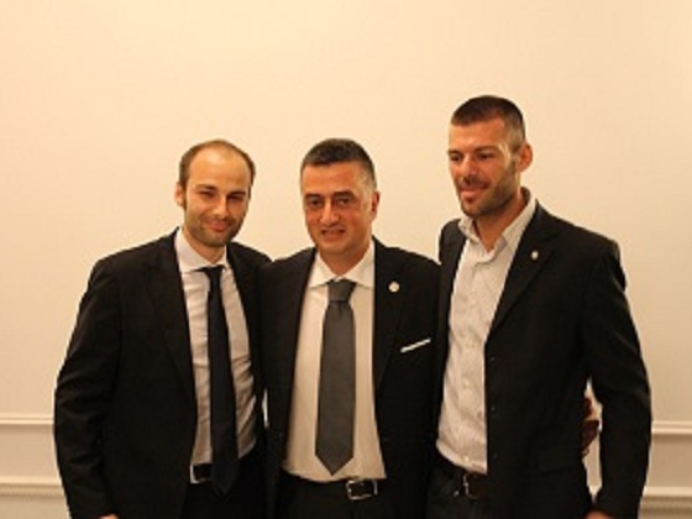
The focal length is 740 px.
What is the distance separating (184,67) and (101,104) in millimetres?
362

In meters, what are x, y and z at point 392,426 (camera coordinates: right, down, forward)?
(0.13, 0.47, 2.05)

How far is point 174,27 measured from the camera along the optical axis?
282 centimetres

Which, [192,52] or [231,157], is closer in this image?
[231,157]

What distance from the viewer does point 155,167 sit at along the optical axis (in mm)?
2863

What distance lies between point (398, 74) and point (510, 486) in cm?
155

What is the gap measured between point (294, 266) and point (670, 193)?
4.65ft

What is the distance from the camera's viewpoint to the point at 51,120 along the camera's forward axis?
290cm

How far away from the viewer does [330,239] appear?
206cm

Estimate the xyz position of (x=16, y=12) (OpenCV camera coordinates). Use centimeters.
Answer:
(-130, -97, 290)

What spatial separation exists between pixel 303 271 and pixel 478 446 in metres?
0.71

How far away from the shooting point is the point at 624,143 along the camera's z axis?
105 inches

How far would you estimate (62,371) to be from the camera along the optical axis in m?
2.08

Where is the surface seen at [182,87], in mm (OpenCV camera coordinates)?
(-628, -661, 2829)

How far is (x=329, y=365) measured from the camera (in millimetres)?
2072

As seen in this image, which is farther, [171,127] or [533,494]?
[171,127]

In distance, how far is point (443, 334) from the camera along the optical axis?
207 cm

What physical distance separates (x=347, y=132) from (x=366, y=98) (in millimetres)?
145

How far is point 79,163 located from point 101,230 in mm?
276

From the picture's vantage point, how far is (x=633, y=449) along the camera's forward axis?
1854 mm

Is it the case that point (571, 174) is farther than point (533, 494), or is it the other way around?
point (571, 174)
